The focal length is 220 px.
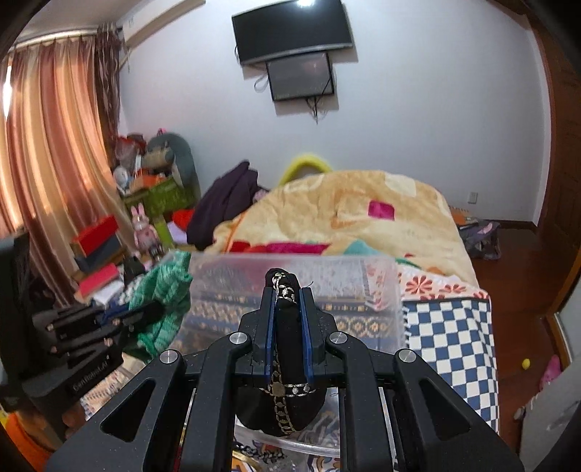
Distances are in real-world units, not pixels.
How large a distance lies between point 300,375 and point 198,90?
6.010ft

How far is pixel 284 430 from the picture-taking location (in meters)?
0.079

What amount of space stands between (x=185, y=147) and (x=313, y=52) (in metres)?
1.157

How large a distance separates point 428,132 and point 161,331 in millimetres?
1620

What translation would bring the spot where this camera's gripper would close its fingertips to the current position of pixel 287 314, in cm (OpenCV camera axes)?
(0.1, 0.0, -2.3)

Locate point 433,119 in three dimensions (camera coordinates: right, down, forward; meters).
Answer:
(0.968, -0.782, 1.055)

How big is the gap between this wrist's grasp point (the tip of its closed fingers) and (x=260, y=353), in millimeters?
58

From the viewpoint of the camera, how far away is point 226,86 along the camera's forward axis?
4.183 ft

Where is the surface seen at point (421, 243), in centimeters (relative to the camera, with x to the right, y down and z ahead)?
(35.2, 0.6, 49.7)

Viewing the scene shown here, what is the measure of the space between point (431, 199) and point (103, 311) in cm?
84.0

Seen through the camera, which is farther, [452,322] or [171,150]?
[171,150]

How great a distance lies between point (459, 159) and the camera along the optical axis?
1127 millimetres

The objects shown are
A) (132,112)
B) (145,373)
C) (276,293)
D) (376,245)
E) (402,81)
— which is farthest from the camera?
(132,112)

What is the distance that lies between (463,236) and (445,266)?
0.951 m

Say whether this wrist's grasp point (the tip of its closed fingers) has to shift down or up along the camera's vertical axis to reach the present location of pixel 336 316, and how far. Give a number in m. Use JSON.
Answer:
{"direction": "down", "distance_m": 0.044}

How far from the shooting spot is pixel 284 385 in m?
0.086

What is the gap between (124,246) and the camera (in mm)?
1010

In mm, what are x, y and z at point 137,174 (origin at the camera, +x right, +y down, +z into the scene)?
(-1139, -514, 1423)

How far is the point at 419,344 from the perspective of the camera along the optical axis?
0.573ft

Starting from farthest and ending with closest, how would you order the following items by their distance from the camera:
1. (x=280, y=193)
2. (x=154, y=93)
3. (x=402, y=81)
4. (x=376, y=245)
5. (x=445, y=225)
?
1. (x=154, y=93)
2. (x=402, y=81)
3. (x=280, y=193)
4. (x=445, y=225)
5. (x=376, y=245)

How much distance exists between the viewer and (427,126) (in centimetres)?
109.7

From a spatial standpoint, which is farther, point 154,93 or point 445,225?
point 154,93

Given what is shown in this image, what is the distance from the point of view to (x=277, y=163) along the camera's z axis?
5.009 feet

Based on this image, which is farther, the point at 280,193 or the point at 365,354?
the point at 280,193

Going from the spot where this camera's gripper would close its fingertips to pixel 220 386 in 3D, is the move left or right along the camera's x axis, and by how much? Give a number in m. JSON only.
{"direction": "left", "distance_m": 0.020}

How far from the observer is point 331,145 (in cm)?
136.4

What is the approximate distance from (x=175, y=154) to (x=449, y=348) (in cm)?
184.2
